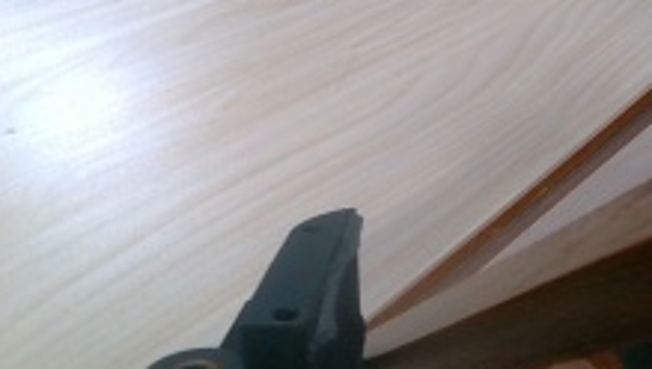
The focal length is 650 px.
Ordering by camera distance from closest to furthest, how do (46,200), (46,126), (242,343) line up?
(242,343) < (46,200) < (46,126)

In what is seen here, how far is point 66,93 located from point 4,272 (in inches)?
4.73

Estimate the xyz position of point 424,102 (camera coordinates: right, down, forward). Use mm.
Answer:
(57, -47, 372)

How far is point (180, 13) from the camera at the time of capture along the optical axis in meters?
0.430

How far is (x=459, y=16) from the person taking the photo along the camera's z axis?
0.452 metres

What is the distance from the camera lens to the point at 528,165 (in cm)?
33.5

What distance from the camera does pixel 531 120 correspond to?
1.198ft

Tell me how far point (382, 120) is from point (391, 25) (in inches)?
4.20

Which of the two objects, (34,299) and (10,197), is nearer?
(34,299)

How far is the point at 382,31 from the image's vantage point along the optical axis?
1.406 feet

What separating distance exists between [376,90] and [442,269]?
18.2 centimetres

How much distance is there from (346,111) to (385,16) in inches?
4.52

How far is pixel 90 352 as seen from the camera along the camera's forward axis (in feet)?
0.805

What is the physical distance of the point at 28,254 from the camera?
279 mm

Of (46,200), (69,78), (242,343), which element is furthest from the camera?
(69,78)

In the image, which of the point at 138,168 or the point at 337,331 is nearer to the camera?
the point at 337,331

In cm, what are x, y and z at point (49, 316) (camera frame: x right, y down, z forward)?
(-10.2, 5.0, 25.7)

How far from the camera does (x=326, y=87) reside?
37.7 centimetres

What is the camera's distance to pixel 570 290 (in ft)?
0.200

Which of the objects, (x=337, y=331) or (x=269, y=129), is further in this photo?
(x=269, y=129)

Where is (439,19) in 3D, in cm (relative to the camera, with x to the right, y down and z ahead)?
(7.9, -11.4, 44.7)

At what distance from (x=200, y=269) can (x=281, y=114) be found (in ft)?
0.367

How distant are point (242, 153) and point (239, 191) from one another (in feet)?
0.091
